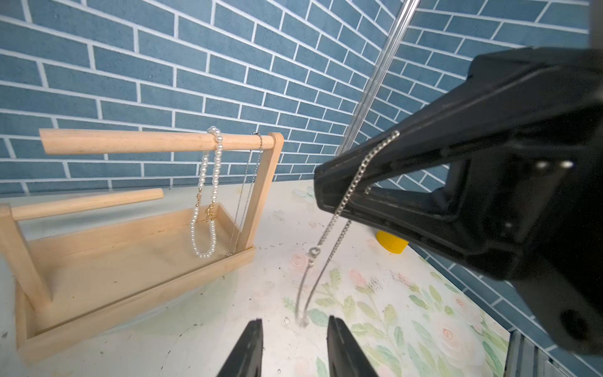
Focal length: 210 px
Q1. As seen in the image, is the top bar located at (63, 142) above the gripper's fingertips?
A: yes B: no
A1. A

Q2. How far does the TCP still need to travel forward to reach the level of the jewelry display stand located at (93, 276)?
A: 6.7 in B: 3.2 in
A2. A

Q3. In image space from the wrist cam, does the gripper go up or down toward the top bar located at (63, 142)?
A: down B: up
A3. B

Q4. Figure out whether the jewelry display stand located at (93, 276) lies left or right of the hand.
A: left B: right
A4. A

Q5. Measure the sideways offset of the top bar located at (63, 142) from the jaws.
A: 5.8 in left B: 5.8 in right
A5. A

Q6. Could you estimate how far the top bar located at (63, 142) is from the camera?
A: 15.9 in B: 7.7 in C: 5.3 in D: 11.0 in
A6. C

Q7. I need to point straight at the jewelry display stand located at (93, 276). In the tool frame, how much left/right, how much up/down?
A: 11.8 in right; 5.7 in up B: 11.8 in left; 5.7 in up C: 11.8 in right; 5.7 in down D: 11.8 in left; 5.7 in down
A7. D

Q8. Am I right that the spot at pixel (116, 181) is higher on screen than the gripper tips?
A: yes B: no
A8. A

